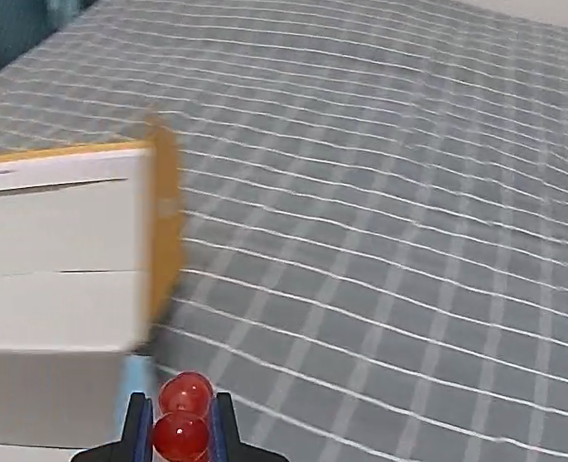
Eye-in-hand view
[request] What is the true 3D distance from the spot at [115, 289] to the grey checked bed at [463, 241]? Answer in a sentence.
[reply] Taking depth into account, the spot at [115, 289] and the grey checked bed at [463, 241] are 13.2 inches apart.
[request] How far is the grey checked bed at [463, 241] from where the picture was taken? Answer in a sentence.
[reply] The grey checked bed at [463, 241] is at a depth of 19.4 inches.
[request] Tell me how far into the scene the spot at [95, 171] sits, measured from the camera. Answer in a sentence.
[reply] From the look of it, the spot at [95, 171] is 17.2 inches from the camera.
[request] Measured from the camera, is the spot at [447, 194] farther than the spot at [378, 89]? (yes/no)
[reply] no
[request] Let me check the distance from the spot at [378, 89] to the spot at [141, 425]. Answer in a sentence.
[reply] The spot at [378, 89] and the spot at [141, 425] are 27.7 inches apart.
[request] What distance separates the spot at [115, 289] from the camera? Answer in a sentence.
[reply] Looking through the camera, the spot at [115, 289] is about 16.5 inches away.
[request] Distance from camera: which is greater, the spot at [141, 425] or the spot at [205, 187]? Answer in a sentence.
[reply] Out of the spot at [141, 425] and the spot at [205, 187], the one further from the camera is the spot at [205, 187].
